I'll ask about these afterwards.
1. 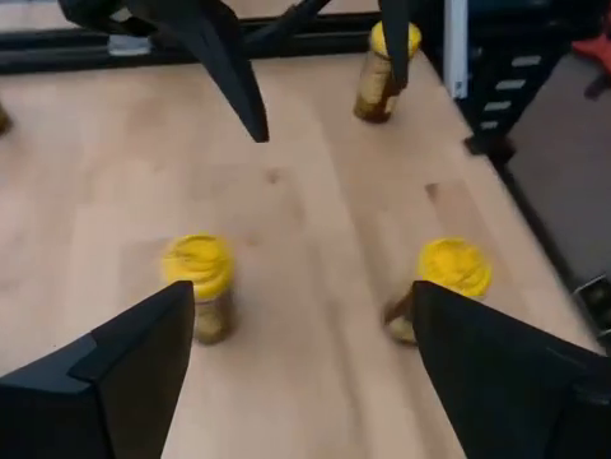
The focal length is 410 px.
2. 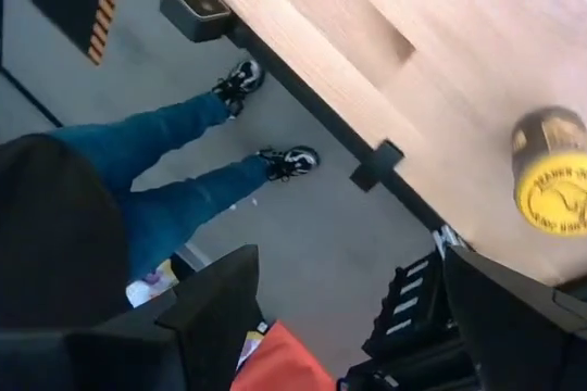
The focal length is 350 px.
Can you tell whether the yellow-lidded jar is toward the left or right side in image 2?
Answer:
right
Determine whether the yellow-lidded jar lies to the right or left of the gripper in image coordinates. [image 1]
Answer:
left
